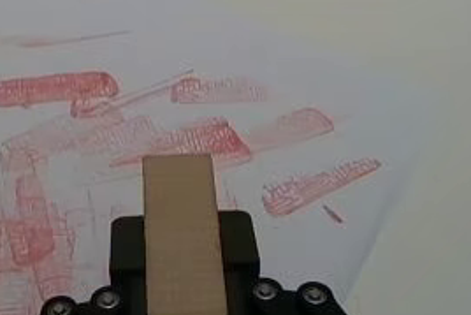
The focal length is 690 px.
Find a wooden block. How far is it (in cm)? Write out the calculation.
Location: (187, 298)
Edge pixels: (147, 266), (222, 262)
Span in the image = √((222 - 147)² + (266 - 262)²) = 75 px
Physical span ≈ 1.6 cm
Depth = focal length × physical span / span in the image = 690 × 1.6 / 75 = 14.7 cm
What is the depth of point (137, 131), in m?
0.23
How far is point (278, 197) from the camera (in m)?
0.21
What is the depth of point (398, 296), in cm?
19.4
